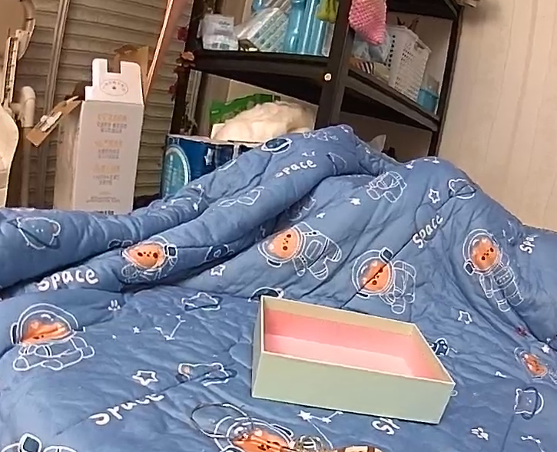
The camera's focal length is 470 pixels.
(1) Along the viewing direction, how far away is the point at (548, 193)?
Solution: About 141.6cm
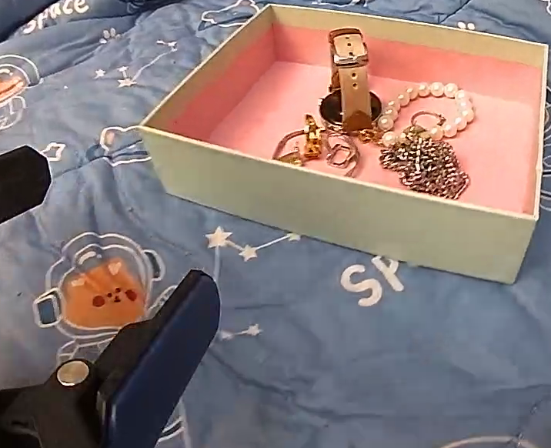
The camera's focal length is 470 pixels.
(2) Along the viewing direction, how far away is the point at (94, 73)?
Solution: About 35.7cm
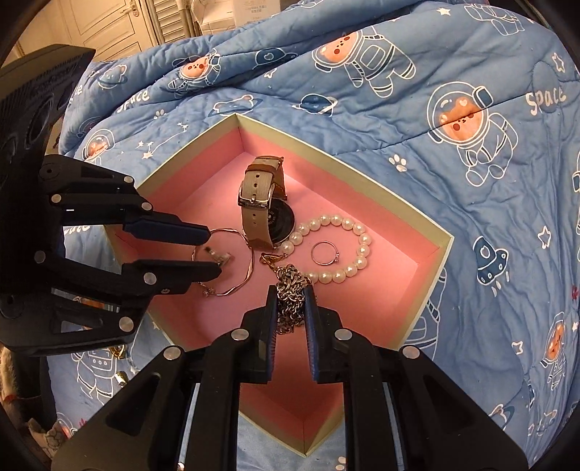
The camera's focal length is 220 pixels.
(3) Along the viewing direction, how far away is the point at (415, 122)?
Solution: About 17.5cm
